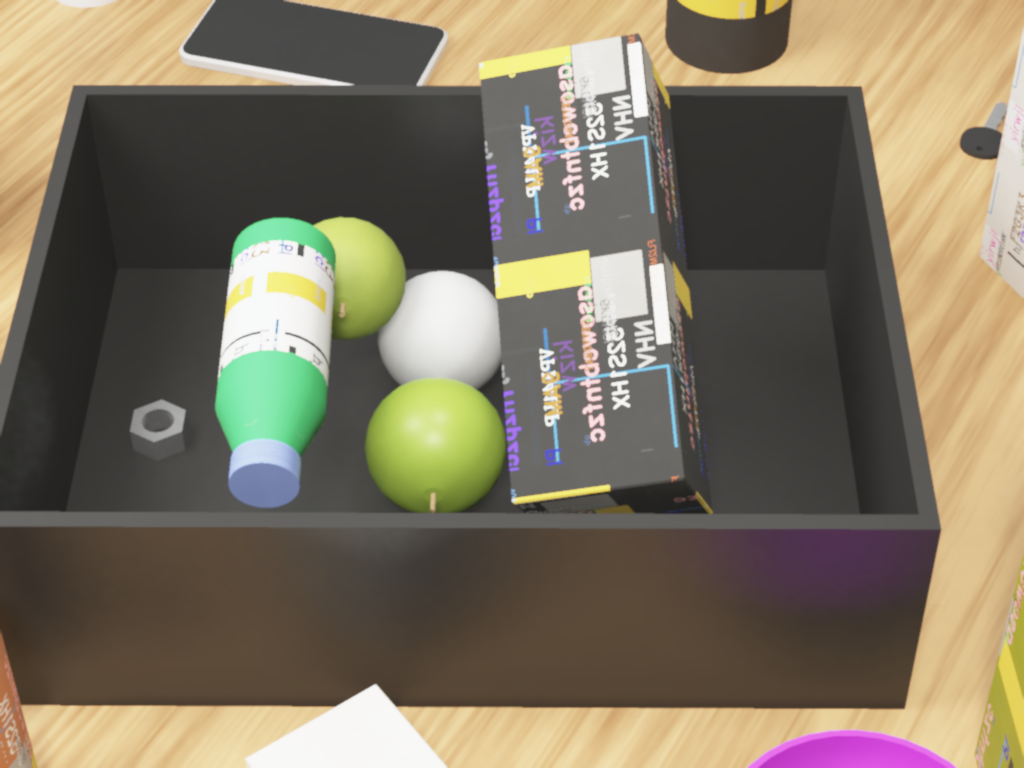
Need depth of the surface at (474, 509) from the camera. 1032 mm
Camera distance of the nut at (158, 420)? 1068 mm
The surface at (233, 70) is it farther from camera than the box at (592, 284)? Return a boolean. True
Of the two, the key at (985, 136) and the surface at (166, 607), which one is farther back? The key at (985, 136)
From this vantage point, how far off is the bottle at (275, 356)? 924 mm
